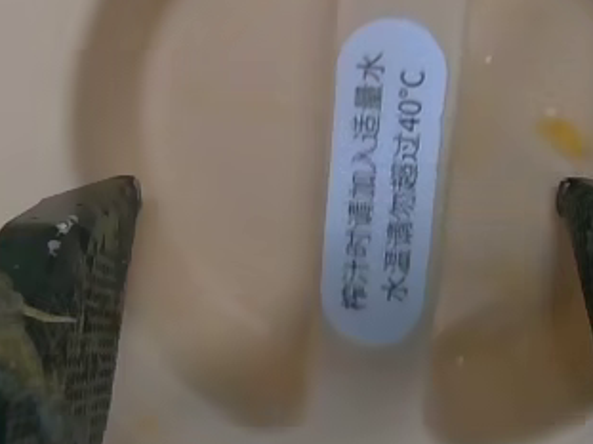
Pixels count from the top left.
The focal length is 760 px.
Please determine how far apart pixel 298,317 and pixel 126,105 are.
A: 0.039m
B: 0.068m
A
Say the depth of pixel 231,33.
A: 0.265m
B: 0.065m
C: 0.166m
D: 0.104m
D
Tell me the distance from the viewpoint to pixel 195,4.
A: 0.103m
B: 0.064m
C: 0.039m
A
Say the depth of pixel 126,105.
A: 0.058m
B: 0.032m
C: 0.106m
C
